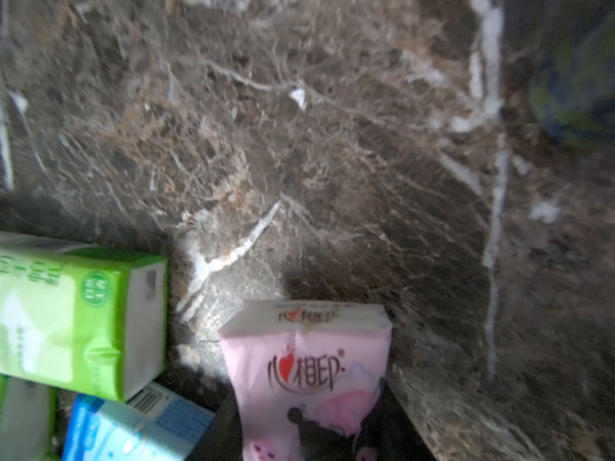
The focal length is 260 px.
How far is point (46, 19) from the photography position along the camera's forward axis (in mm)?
122

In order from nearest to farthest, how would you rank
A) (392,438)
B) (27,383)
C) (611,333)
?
(392,438)
(611,333)
(27,383)

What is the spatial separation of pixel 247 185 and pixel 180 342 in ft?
0.254

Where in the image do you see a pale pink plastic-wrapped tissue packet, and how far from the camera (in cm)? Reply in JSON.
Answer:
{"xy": [306, 359], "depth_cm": 6.6}

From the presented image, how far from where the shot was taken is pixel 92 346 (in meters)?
0.097

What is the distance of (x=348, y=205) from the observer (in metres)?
0.105

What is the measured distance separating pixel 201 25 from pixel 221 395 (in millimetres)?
153

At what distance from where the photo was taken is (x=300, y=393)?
2.64 inches

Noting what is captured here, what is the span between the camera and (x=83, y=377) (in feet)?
0.323

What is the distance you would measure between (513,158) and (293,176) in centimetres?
8.1

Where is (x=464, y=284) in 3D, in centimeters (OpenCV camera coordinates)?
(6.0, 1.9, 9.9)

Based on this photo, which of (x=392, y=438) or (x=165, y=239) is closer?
(x=392, y=438)

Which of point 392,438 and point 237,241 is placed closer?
point 392,438

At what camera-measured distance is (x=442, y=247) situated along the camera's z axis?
3.92 inches

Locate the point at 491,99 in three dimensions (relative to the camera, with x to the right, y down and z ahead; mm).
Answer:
(66, -44, 93)

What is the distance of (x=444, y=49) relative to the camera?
9.5cm

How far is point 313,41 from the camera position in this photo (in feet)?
0.336

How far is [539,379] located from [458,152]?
8.6 cm
